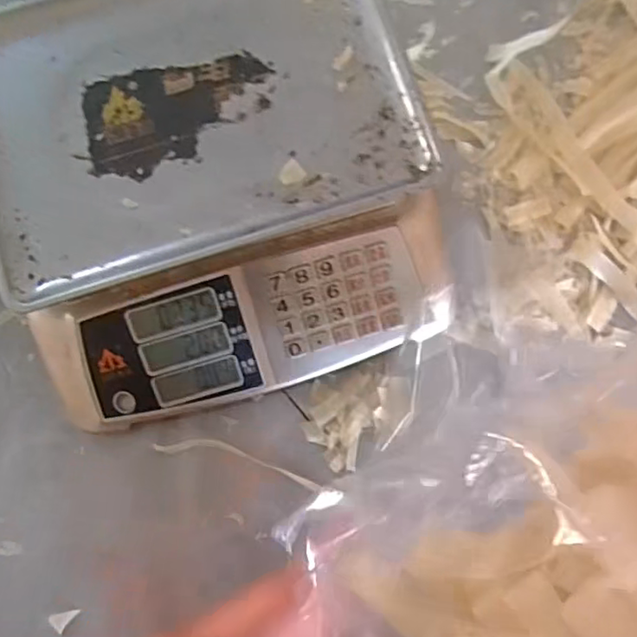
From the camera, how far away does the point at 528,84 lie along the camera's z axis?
585 mm

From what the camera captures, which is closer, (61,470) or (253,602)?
(253,602)

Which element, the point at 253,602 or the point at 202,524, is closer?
the point at 253,602

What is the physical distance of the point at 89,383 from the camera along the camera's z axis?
1.573 ft

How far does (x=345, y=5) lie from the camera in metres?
0.492

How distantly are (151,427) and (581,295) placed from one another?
1.308ft

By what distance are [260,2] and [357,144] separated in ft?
0.474

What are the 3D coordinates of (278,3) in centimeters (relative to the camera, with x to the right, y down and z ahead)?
(-3.3, -25.1, 49.5)

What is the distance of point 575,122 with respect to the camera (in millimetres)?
566

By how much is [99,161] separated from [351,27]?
22.4 cm

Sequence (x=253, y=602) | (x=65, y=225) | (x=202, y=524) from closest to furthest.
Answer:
1. (x=253, y=602)
2. (x=65, y=225)
3. (x=202, y=524)

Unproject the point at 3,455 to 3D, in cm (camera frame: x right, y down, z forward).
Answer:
(-27.9, 12.1, 51.0)

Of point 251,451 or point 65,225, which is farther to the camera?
point 251,451

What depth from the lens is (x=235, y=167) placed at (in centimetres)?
46.3

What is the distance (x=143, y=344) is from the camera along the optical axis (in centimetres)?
48.1

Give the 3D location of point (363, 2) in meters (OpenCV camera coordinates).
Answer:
(0.034, -0.242, 0.478)

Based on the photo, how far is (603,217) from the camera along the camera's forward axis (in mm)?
557

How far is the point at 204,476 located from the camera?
0.511 m

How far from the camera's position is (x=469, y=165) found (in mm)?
576

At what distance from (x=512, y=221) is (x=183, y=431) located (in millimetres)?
352

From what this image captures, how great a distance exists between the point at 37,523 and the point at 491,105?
0.561 meters

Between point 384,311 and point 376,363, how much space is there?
0.056 metres

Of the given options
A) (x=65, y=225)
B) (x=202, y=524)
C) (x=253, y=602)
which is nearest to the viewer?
(x=253, y=602)
